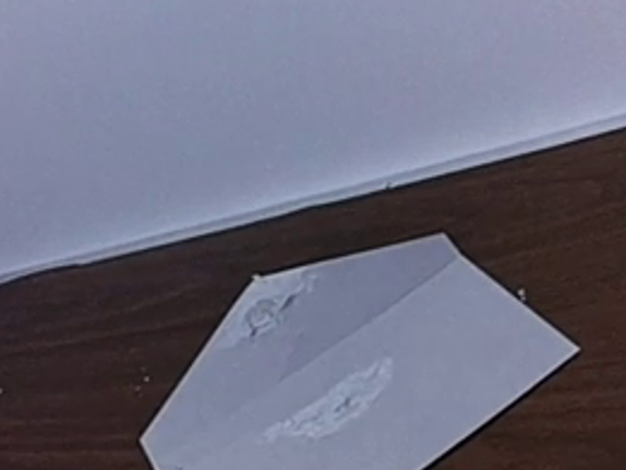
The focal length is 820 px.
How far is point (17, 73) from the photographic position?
59.3 cm

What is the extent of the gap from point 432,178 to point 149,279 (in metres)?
0.223

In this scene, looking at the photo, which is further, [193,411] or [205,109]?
[205,109]

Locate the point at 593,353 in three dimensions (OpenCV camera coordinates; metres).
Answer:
(0.138, 0.061, 0.387)

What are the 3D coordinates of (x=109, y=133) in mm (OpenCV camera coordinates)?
(-158, -77, 614)

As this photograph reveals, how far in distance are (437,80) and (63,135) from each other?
0.295 meters

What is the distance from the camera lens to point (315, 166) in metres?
0.601

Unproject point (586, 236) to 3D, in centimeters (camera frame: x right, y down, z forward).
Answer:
(15.7, 0.2, 45.0)

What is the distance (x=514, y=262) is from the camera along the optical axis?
459 millimetres

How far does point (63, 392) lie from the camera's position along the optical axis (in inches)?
21.52

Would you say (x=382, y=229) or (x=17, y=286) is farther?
(x=17, y=286)

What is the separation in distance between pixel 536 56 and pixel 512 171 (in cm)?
7.8

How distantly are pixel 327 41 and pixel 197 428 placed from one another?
26.3 centimetres

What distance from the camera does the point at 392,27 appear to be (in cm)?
52.0

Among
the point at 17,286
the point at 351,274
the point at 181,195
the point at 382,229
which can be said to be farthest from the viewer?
the point at 17,286

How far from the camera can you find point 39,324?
625 millimetres

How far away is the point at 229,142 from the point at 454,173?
169 millimetres

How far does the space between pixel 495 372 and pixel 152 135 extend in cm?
33.0

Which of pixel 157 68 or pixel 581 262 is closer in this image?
pixel 581 262

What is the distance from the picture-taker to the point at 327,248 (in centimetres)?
54.3

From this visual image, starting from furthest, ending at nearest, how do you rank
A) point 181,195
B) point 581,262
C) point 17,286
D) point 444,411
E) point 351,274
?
point 17,286 > point 181,195 > point 351,274 > point 581,262 > point 444,411

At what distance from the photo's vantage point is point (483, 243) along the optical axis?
1.588 ft

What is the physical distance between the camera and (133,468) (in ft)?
1.516
